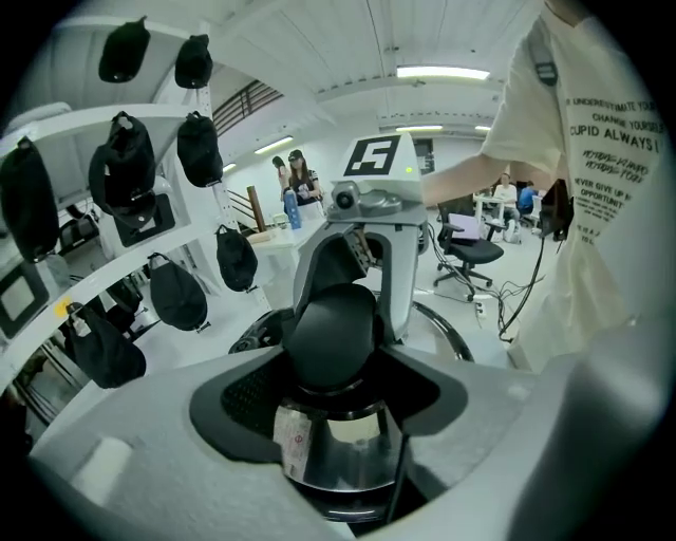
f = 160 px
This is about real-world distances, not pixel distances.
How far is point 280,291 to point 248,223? 3.10 meters
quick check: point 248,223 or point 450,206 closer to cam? point 450,206
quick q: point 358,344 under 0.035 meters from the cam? no
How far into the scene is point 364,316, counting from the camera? 0.10 meters
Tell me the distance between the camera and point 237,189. 4.23 meters
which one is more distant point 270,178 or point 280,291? point 270,178
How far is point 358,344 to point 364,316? 0.02 meters
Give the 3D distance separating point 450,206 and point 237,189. 5.38 meters
